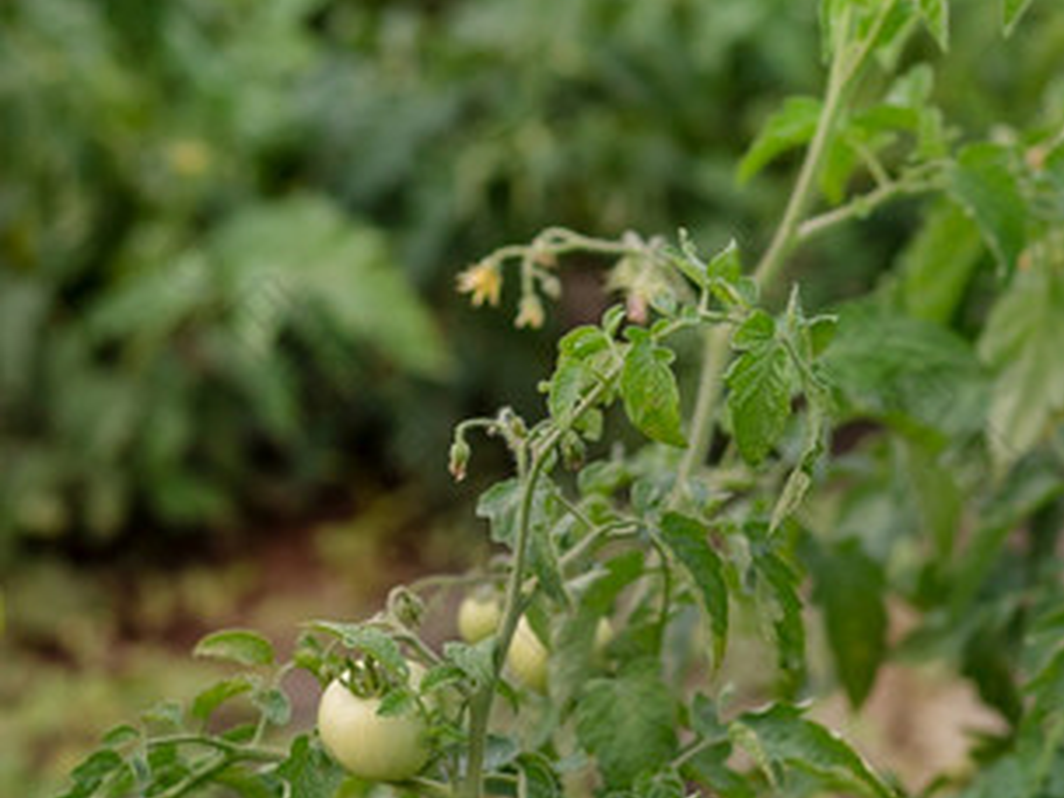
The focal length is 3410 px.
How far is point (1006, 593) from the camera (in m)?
1.534
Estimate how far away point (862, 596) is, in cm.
148.4
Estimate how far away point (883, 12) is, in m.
1.289
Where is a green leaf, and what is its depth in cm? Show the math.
Position in the image: (1034, 351)
Opposite edges: (1002, 463), (1058, 271)
Apparent size = sqrt((1058 - 1002)**2 + (463 - 271)**2) = 200 px
Real size ~ 8.5 cm
Distance = focal length * real size / apparent size = 3410 * 8.5 / 200 = 144.9 cm
